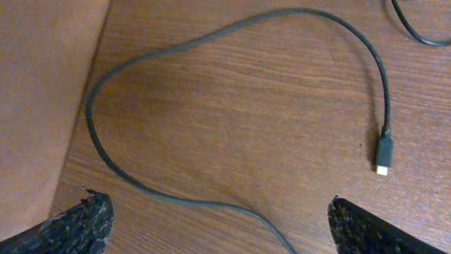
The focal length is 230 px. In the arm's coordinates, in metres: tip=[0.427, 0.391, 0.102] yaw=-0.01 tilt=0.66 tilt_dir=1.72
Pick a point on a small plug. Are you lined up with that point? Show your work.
Small plug: pixel (385, 141)
Going straight down, the gripper lands at: (238, 189)
Gap right in the picture ≈ 0.125 m
Gap up in the picture ≈ 0.041 m
Picture right, in the arm's axes = (cos(yaw), sin(yaw)) = (cos(-0.01), sin(-0.01)) = (1.000, -0.010)
Picture up, in the arm's axes = (-sin(yaw), cos(yaw)) = (0.010, 1.000)
Move = gap right * picture right + gap up * picture up = 0.125 * (1.000, -0.010) + 0.041 * (0.010, 1.000) = (0.125, 0.040) m
New position = tip + move = (0.427, 0.391) + (0.125, 0.040) = (0.552, 0.431) m
Length of the move = sqrt(0.125^2 + 0.040^2) = 0.131 m
Lined up (within 0.02 m)? 0.131 >= 0.02, so no
